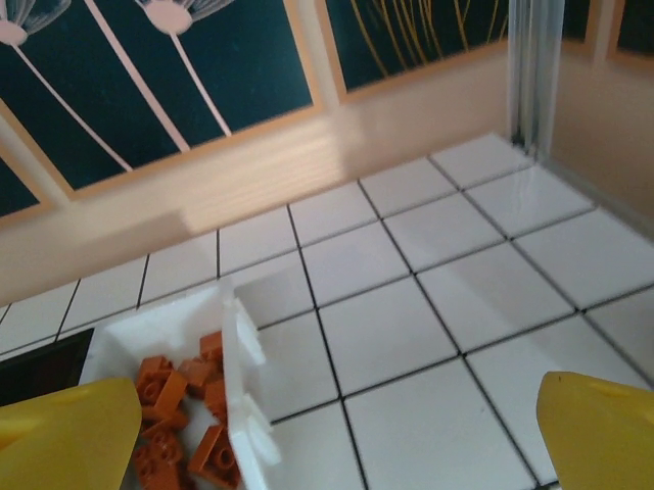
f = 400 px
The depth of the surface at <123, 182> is 49.0 centimeters.
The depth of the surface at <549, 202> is 41.6 centimeters.
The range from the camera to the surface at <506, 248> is 38.5 centimeters.
